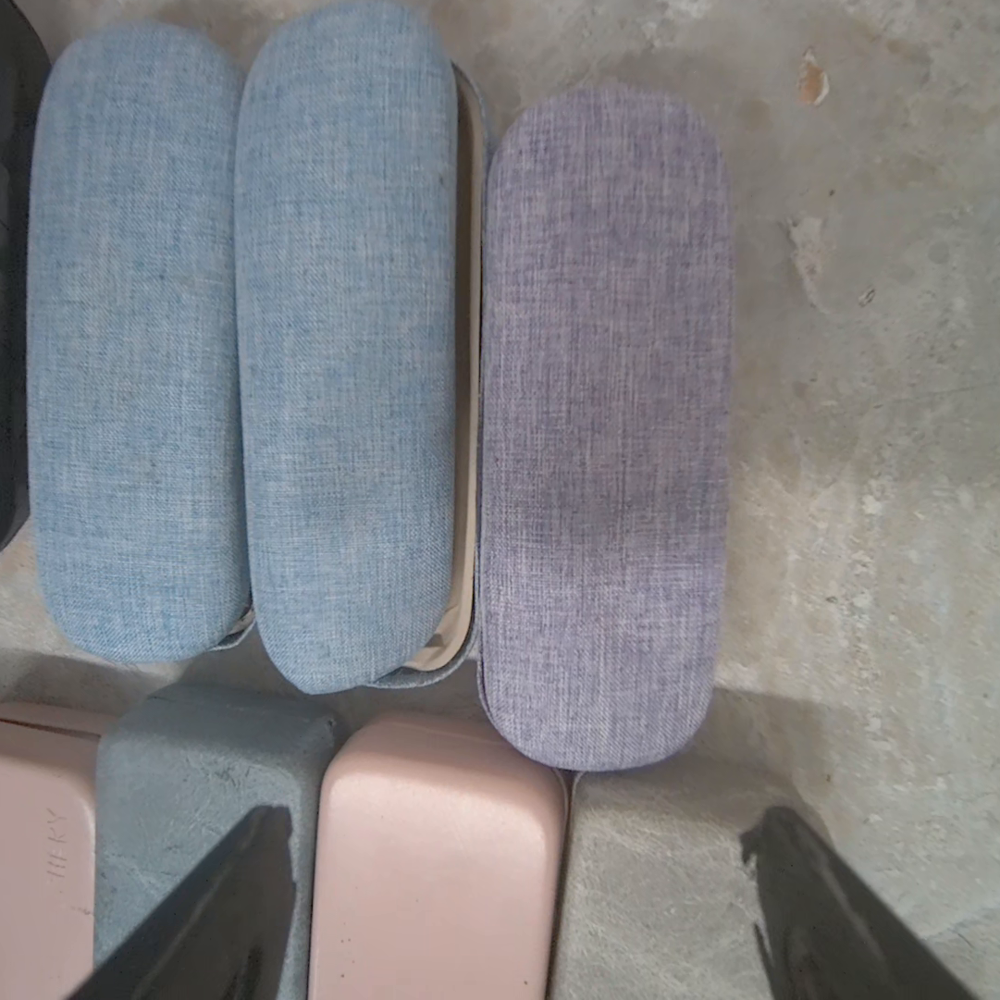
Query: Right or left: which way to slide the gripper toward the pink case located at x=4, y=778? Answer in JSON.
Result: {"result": "left"}
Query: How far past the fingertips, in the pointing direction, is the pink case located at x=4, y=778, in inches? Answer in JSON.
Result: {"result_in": 2.7}
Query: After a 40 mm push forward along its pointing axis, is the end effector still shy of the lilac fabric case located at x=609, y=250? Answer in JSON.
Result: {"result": true}
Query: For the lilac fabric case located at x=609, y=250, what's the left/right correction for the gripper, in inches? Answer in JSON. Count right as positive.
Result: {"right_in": 0.8}
